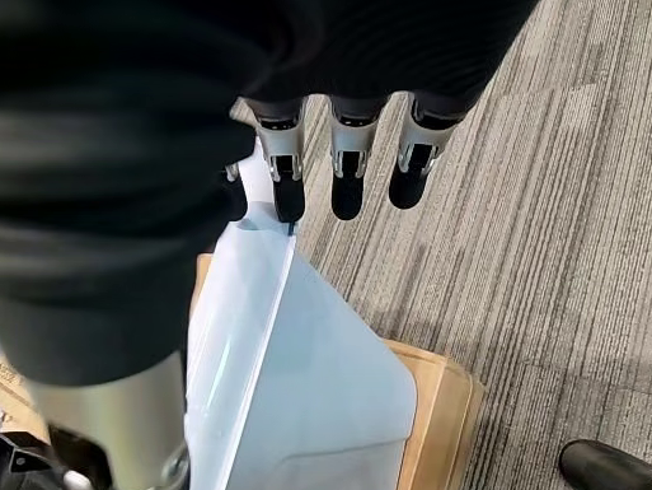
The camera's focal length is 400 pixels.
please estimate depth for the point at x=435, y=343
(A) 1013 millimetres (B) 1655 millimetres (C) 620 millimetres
(C)
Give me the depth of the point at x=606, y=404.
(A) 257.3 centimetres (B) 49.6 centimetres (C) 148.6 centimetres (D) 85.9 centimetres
(B)
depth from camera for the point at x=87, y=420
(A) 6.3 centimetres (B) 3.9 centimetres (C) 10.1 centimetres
(A)
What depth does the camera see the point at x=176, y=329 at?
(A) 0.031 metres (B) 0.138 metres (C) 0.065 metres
(C)
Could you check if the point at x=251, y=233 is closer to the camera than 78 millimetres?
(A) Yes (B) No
(B)
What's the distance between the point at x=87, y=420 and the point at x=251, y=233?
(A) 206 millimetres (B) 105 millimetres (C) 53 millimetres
(B)
